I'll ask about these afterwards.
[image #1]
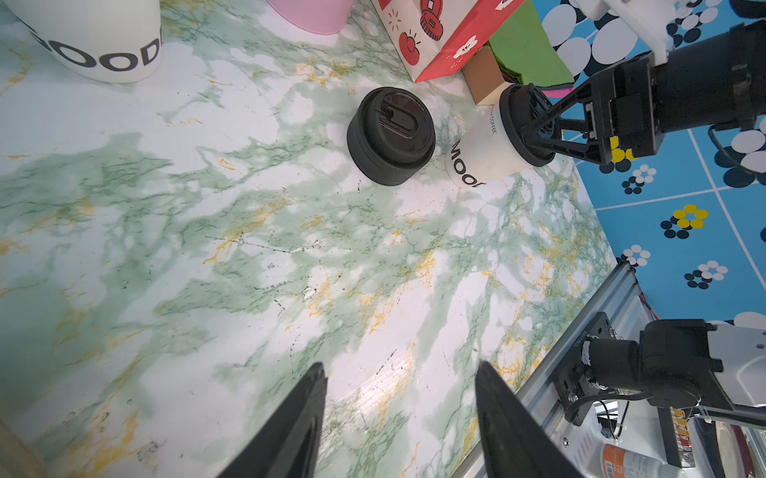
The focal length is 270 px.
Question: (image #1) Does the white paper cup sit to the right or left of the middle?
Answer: left

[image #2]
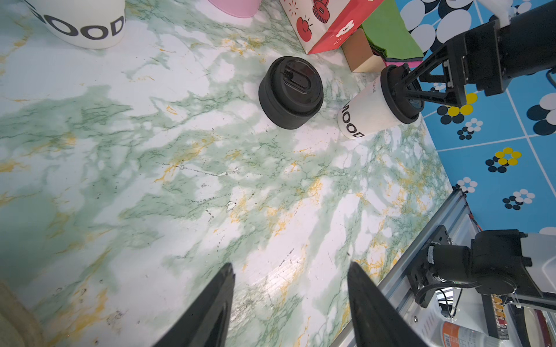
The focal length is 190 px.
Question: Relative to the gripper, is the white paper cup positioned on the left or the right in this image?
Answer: left

